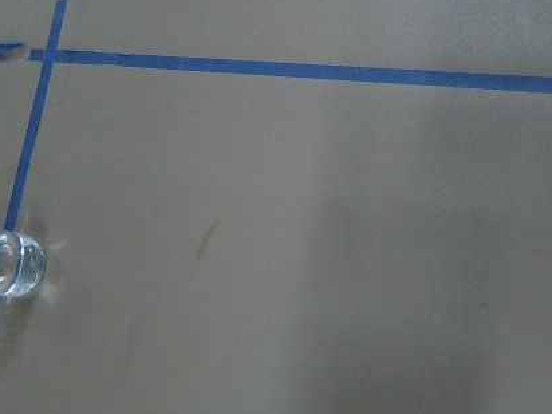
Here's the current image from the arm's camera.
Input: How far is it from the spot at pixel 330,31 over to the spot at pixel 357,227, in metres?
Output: 0.137 meters.
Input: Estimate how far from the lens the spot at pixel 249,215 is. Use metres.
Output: 0.416 meters.
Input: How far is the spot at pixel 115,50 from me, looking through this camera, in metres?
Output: 0.470 meters.
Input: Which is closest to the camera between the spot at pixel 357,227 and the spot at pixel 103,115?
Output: The spot at pixel 357,227.
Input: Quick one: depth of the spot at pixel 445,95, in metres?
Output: 0.394 meters.
